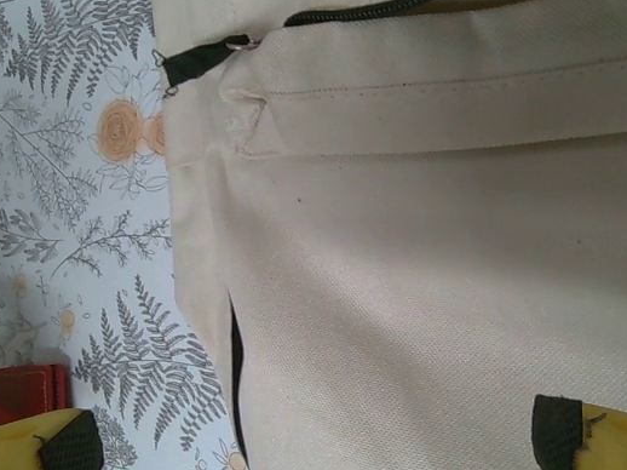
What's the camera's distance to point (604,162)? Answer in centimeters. 13.2
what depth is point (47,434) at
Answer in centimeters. 7.7
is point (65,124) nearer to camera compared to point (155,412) No.
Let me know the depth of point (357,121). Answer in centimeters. 14.9
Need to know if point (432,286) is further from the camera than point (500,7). Yes.
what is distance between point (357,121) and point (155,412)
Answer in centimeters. 21.7
